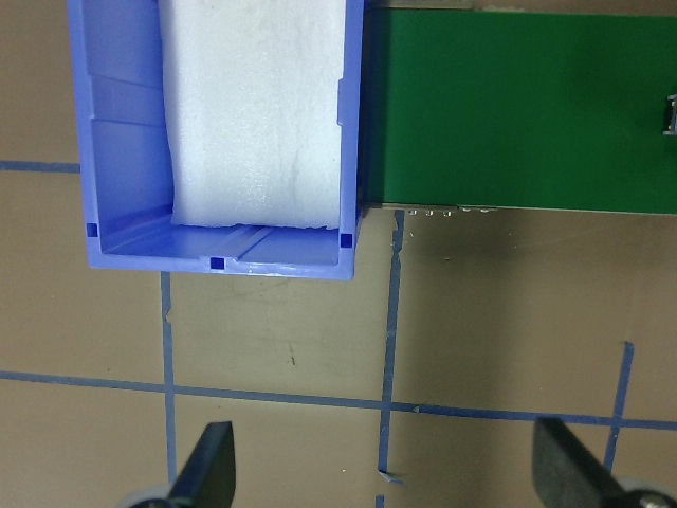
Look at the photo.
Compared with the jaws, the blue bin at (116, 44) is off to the left.
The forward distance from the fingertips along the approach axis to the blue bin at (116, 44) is 236 millimetres.
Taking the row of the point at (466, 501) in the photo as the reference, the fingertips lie above it.
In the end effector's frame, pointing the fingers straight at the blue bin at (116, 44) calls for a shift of 186 millimetres left and 193 millimetres up.
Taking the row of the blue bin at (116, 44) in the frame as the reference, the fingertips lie below it.
